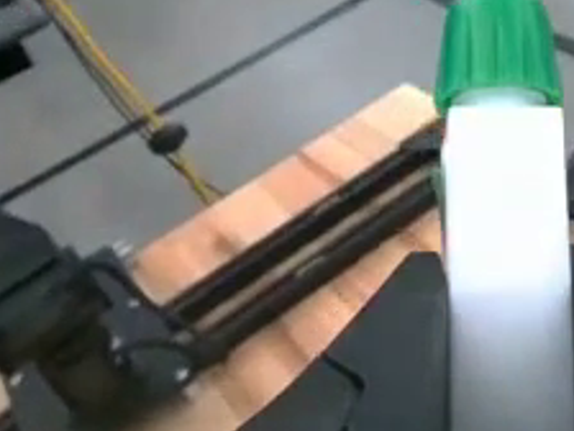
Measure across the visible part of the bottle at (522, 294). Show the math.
Real span: about 1.3 cm
Edges: (450, 295), (571, 294)
Span in pixels = sqrt((571 - 450)^2 + (295 - 294)^2) = 121 px
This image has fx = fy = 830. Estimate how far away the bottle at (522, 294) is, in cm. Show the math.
Depth = focal length * real span / span in pixels = 830 * 1.3 / 121 = 8.9 cm
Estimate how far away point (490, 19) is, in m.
0.103
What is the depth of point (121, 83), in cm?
126.6
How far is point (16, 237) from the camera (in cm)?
55.3
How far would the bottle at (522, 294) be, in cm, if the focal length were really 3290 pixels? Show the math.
Depth = focal length * real span / span in pixels = 3290 * 1.3 / 121 = 35.3 cm
